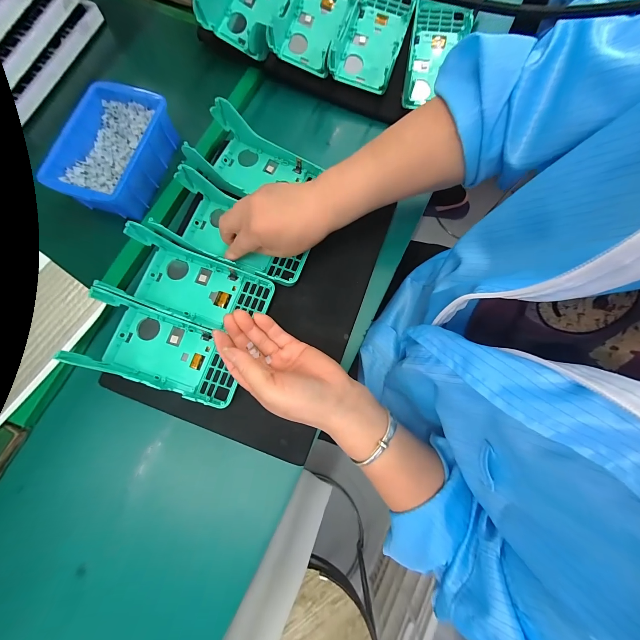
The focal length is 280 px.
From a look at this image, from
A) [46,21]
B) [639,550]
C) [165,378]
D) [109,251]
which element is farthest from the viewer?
[46,21]

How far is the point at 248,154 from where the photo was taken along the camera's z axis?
1.244 feet

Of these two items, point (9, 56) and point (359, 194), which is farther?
point (9, 56)

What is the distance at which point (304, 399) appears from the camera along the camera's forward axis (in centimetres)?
23.9

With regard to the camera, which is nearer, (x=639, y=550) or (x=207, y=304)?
(x=639, y=550)

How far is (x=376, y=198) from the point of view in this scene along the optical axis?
0.275 metres

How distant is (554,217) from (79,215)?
1.634ft

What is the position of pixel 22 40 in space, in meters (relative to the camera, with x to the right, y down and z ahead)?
(-0.391, -0.367, 0.373)

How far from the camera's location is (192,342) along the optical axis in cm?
32.5

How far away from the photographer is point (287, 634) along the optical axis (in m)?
0.499

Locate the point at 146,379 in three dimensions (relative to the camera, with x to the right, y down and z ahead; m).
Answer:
(-0.191, 0.066, 0.314)

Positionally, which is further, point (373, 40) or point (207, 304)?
point (373, 40)

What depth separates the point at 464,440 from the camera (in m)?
0.230

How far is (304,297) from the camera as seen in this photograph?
1.098ft

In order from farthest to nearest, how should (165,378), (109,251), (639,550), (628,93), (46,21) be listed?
1. (46,21)
2. (109,251)
3. (165,378)
4. (628,93)
5. (639,550)

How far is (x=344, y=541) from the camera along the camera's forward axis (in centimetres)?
95.2

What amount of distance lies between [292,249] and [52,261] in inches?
11.77

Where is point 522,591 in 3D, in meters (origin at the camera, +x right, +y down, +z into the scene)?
(0.138, 0.185, 0.193)

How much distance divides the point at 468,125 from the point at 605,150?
0.104 m

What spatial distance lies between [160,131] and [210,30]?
0.163m

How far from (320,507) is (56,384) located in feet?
1.491

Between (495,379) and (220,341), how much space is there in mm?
229

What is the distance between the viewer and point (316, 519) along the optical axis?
1.710 ft
